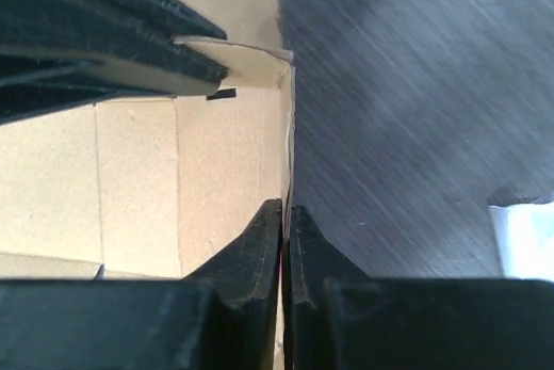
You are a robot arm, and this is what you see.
Input: Camera view: the box at (x=127, y=187) left or right of the gripper?
Output: Left, I think.
Input: How deep is the box at (x=127, y=187) relative to the fingertips, in the gripper's pointing direction?
Output: About 55 millimetres along the axis.
